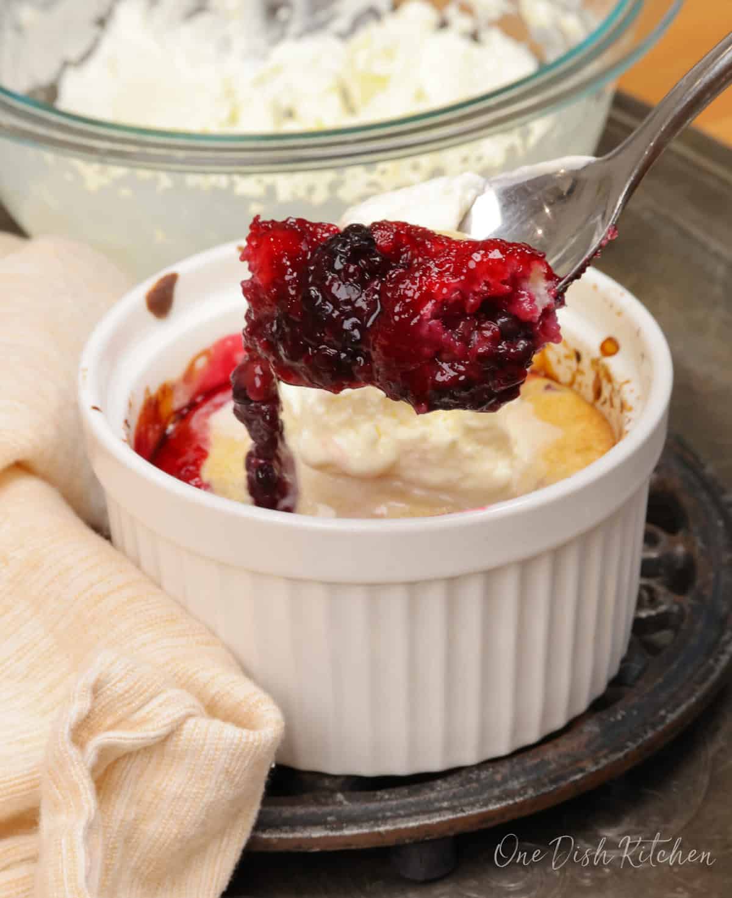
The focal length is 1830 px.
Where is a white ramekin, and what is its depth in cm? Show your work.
Location: (394, 586)
Edge pixels: (98, 473), (632, 612)
Span in the image = sqrt((632 - 98)^2 + (612 - 473)^2) = 552 px
True span: about 9.2 cm
Distance from the camera = focal length * true span / span in the image = 1830 * 9.2 / 552 = 30.5 cm
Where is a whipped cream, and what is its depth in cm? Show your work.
Location: (390, 455)
Edge pixels: (209, 449), (541, 457)
Span in the image = sqrt((541 - 209)^2 + (457 - 449)^2) = 332 px
True span: about 5.7 cm
Distance from the camera = focal length * true span / span in the image = 1830 * 5.7 / 332 = 31.4 cm
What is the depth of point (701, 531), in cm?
35.6
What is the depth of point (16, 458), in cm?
33.0
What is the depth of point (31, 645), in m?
0.31
